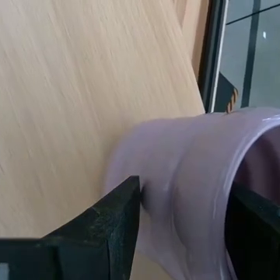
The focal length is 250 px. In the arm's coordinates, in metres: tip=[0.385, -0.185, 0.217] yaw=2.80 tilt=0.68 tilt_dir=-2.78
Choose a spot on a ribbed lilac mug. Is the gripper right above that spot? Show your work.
Ribbed lilac mug: at (220, 179)
Where the gripper would land: (110, 174)
Error right in the picture ≈ -0.005 m, ignoring height (the point only appears right of the landing spot because of the viewpoint)
Error up in the picture ≈ 0.005 m
Picture right, in the arm's axes = (cos(yaw), sin(yaw)) = (cos(2.80), sin(2.80)) = (-0.942, 0.335)
Picture up, in the arm's axes = (-sin(yaw), cos(yaw)) = (-0.335, -0.942)
Move = error right × picture right + error up × picture up = -0.005 × (-0.942, 0.335) + 0.005 × (-0.335, -0.942) = (0.003, -0.006) m
Target = tip + move = (0.385, -0.185) + (0.003, -0.006) = (0.388, -0.191) m
Length of the move = √(0.003² + (-0.006)²) = 0.007 m
Lined up (within 0.02 m)? 0.007 < 0.02, so yes
